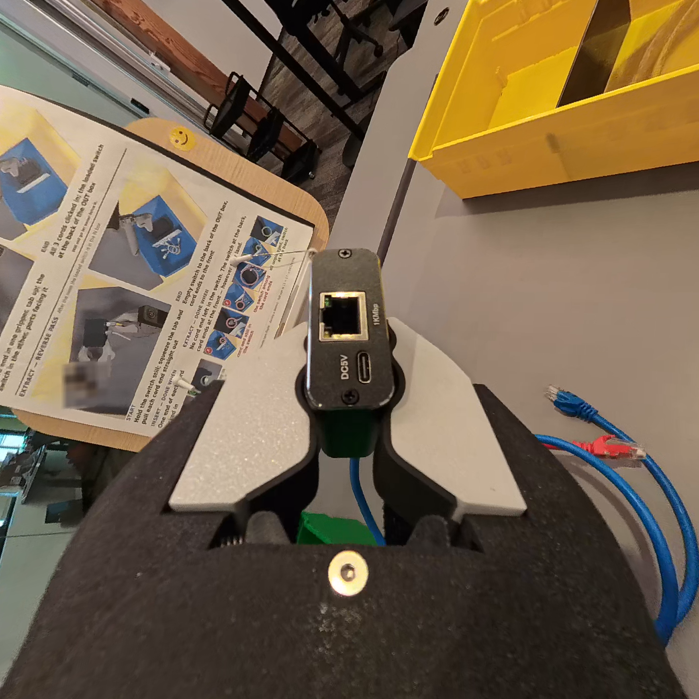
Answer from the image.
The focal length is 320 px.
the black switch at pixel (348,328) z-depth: 9.4 cm.
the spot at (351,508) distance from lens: 40.8 cm.
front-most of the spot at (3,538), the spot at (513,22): The spot at (513,22).
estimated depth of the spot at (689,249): 25.0 cm.
